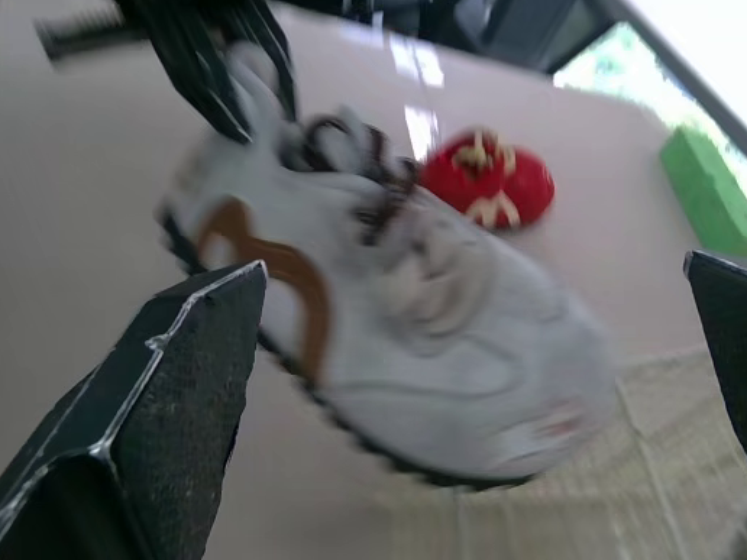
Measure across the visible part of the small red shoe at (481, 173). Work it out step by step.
Actual size ~ 9.7 cm
Edge pixels: (443, 149), (542, 212)
Size in the image = sqrt((542 - 443)**2 + (212 - 149)**2) = 117 px
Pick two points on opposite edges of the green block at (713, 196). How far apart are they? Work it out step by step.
Actual size ~ 6.0 cm
Edge pixels: (687, 213), (736, 182)
Size in the image = sqrt((736 - 687)**2 + (213 - 182)**2) = 58 px
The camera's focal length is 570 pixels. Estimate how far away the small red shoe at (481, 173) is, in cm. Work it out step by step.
Distance from the camera = focal length * actual size / size in the image = 570 * 9.7 / 117 = 47.3 cm
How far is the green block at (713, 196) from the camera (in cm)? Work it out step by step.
Distance from the camera = focal length * actual size / size in the image = 570 * 6.0 / 58 = 59.0 cm
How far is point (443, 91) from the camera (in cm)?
59.4
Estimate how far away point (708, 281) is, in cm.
9.5
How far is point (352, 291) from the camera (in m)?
0.18
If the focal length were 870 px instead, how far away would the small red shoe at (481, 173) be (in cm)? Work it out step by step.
Distance from the camera = focal length * actual size / size in the image = 870 * 9.7 / 117 = 72.1 cm
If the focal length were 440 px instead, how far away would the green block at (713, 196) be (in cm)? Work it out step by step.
Distance from the camera = focal length * actual size / size in the image = 440 * 6.0 / 58 = 45.5 cm
